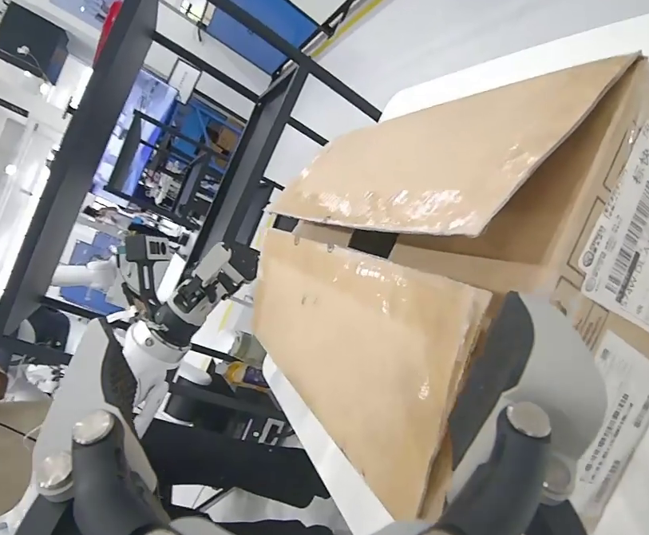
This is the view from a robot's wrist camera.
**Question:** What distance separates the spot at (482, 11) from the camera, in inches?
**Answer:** Roughly 69 in from the viewpoint.

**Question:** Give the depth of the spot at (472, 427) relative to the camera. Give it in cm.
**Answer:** Close to 9 cm.

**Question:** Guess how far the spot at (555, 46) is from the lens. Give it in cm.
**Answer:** It's 42 cm away.

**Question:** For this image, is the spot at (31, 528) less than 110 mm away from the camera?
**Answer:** Yep.

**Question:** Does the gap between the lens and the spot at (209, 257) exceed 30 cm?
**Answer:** Yep.

